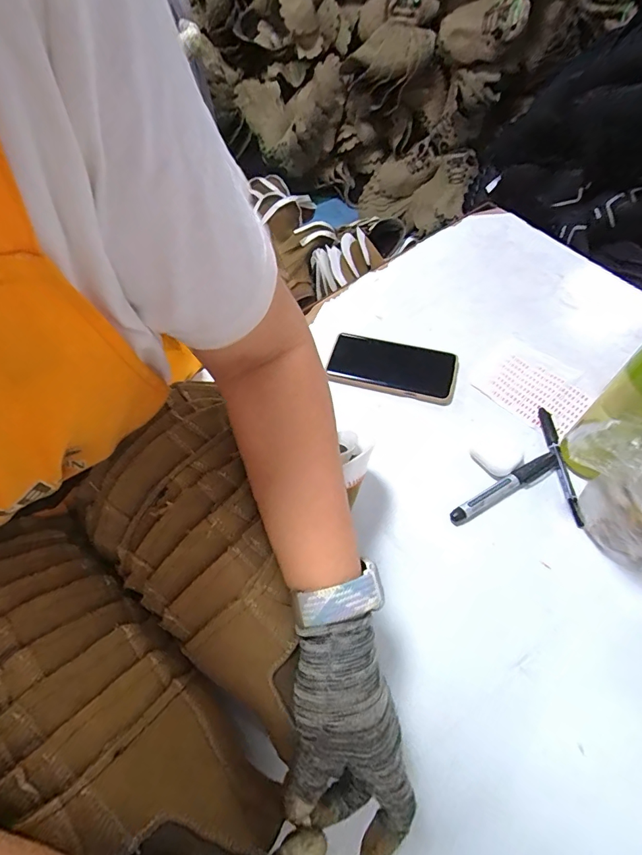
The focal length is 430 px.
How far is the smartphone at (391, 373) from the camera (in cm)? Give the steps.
Edge pixels: (329, 357), (455, 382)
Real size parallel to the image plane ≈ 16.8 cm
Size in the image = √((455 − 329)² + (382 − 357)²) = 128 px
Distance = focal length × real size ÷ size in the image = 430 × 16.8 ÷ 128 = 56.4 cm
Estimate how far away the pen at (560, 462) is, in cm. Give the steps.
Edge pixels: (541, 408), (582, 527)
Real size parallel to the image plane ≈ 14.2 cm
Size in the image = √((582 − 541)² + (527 − 408)²) = 126 px
Distance = focal length × real size ÷ size in the image = 430 × 14.2 ÷ 126 = 48.5 cm
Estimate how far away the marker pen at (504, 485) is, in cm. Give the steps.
Edge pixels: (450, 519), (556, 458)
Real size parallel to the image plane ≈ 13.3 cm
Size in the image = √((556 − 450)² + (519 − 458)²) = 122 px
Distance = focal length × real size ÷ size in the image = 430 × 13.3 ÷ 122 = 46.9 cm
